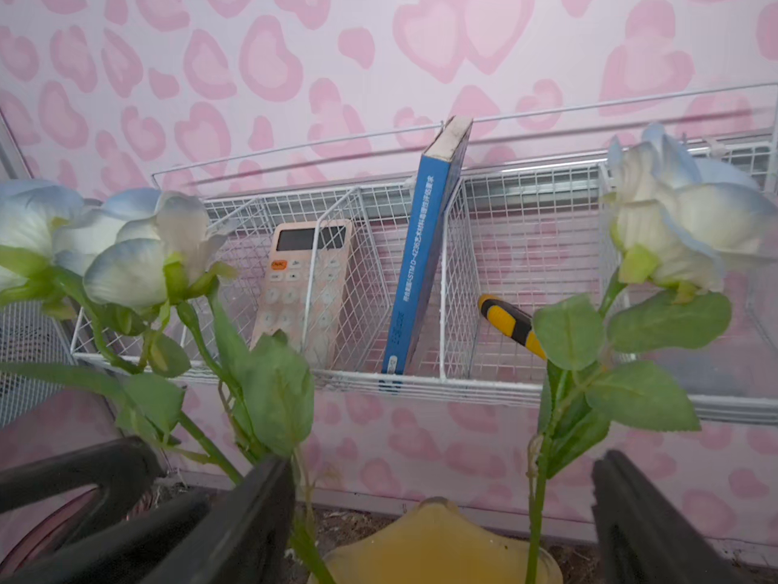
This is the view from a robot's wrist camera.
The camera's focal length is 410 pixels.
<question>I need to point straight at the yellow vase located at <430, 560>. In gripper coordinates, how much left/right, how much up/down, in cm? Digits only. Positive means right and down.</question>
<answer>-0.4, 18.2</answer>
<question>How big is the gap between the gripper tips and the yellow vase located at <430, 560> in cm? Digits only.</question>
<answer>19.8</answer>
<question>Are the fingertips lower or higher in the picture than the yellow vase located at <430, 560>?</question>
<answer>higher</answer>
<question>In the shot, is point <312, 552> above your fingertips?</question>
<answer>no</answer>
